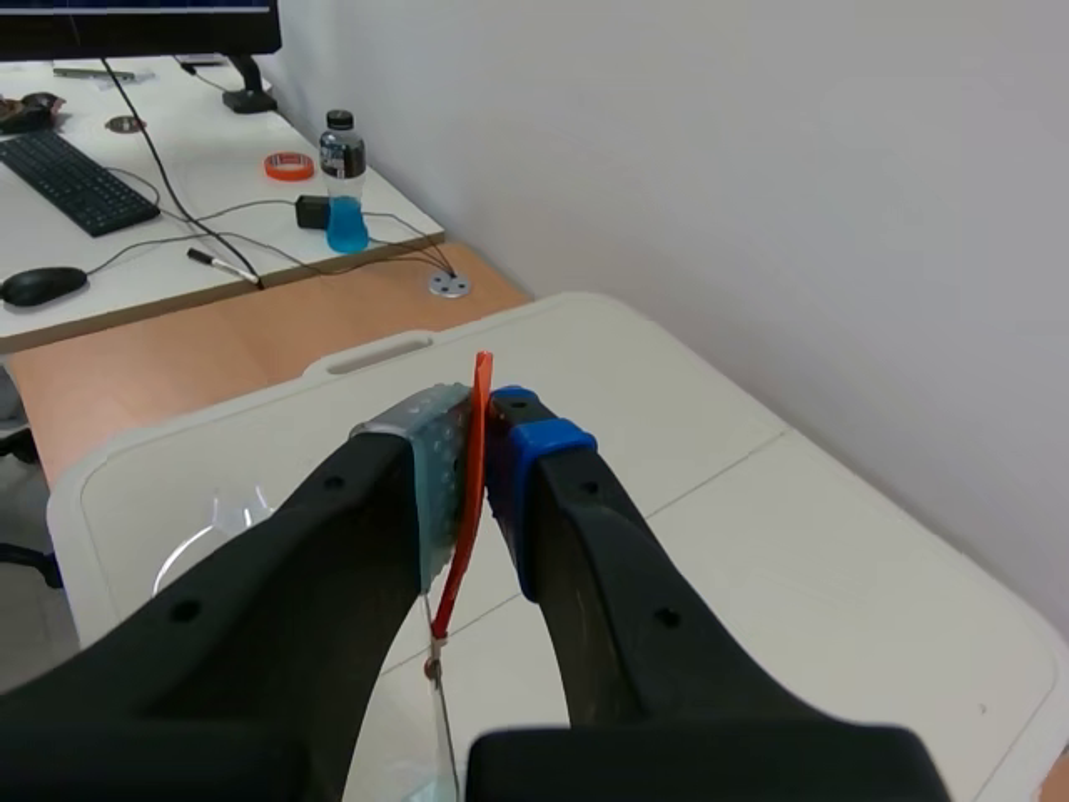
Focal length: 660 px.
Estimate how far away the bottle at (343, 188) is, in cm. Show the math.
Real size ≈ 22.2 cm
Edge pixels: (341, 110), (346, 252)
Size in the image = √((346 - 341)² + (252 - 110)²) = 142 px
Distance = focal length · real size / size in the image = 660 · 22.2 / 142 = 103.2 cm
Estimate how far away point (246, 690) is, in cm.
6.5
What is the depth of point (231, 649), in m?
0.062
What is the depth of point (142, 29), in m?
1.130
